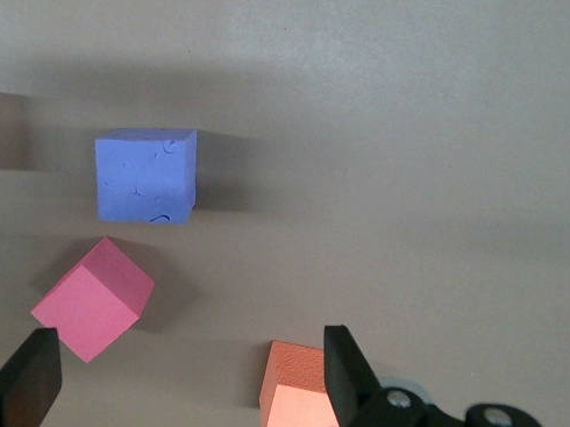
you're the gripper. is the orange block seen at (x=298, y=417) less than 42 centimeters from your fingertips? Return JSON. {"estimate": true}
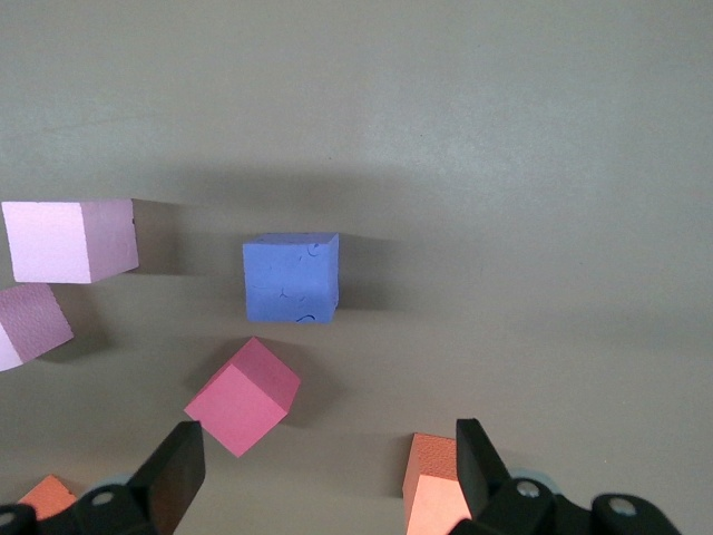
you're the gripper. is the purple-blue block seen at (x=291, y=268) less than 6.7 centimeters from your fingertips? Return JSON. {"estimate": false}
